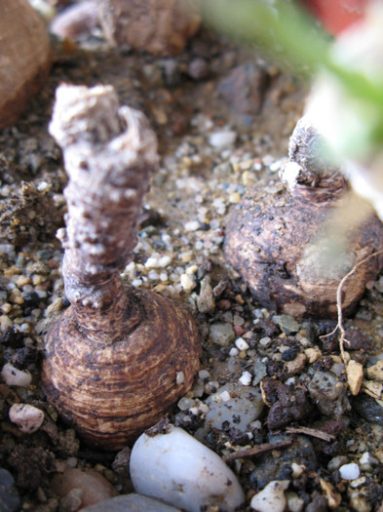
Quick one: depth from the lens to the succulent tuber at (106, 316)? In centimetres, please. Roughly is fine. 13cm.
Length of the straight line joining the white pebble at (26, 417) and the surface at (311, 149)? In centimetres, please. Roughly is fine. 7cm.
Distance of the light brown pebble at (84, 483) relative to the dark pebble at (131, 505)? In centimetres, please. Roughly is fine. 1cm.
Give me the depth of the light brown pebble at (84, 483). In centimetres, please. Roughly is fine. 13cm.
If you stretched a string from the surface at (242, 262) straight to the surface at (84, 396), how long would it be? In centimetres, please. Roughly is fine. 4cm.
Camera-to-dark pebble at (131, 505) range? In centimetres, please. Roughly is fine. 12cm.
